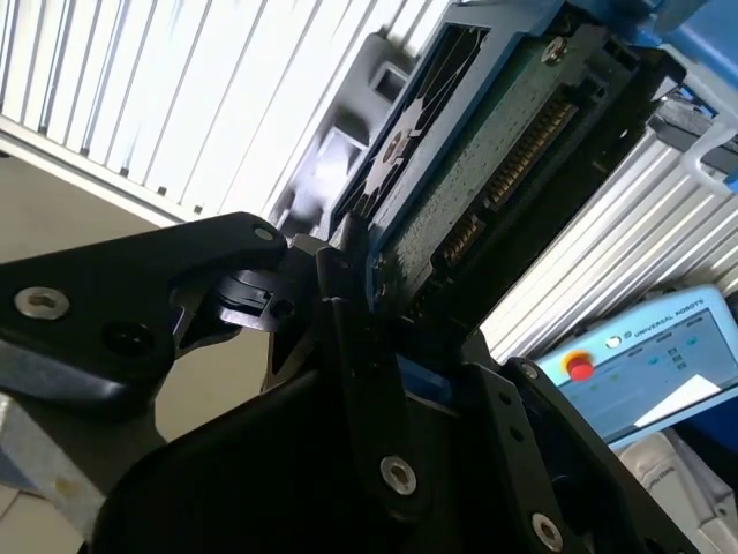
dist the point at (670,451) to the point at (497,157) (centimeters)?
106.5

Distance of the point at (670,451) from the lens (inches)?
35.8

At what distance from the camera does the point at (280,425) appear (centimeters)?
7.7

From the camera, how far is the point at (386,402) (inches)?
3.2

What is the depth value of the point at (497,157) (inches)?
4.1

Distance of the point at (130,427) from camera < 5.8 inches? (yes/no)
yes

